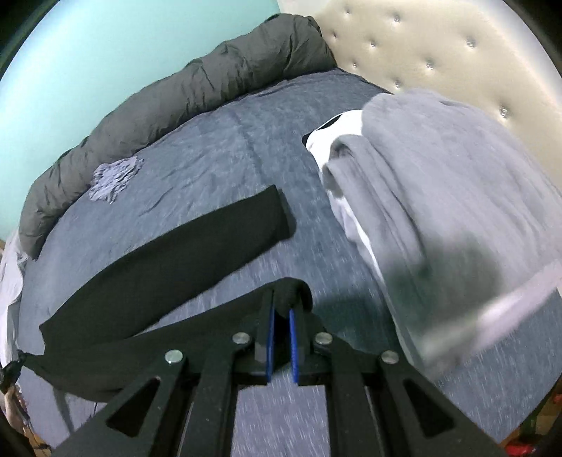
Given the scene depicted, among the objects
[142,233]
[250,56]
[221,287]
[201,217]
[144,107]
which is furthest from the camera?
[144,107]

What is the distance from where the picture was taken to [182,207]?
44.8 cm

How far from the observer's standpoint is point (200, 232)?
370 mm

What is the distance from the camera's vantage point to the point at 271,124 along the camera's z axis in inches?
20.45

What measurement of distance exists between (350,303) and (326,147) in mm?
230

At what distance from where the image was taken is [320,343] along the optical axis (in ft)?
0.247

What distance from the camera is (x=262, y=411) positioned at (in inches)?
8.88

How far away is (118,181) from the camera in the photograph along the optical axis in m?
0.579

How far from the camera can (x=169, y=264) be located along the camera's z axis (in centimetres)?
36.0

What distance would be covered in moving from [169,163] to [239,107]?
0.296 metres

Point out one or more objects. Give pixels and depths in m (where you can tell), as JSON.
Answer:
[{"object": "black garment", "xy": [168, 260], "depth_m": 0.364}, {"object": "sheet", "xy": [228, 141], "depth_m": 0.529}, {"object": "tufted cream headboard", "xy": [439, 42]}]

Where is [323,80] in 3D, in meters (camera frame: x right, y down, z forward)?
(0.140, -0.531, 0.559)

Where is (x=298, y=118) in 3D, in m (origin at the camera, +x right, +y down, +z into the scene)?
(0.047, -0.322, 0.500)

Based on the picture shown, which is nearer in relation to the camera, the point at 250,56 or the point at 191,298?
the point at 191,298

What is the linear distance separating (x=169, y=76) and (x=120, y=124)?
11.12 inches

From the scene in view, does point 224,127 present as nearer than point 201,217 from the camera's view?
No

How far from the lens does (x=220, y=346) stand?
71 millimetres

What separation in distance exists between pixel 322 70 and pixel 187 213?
0.671 m
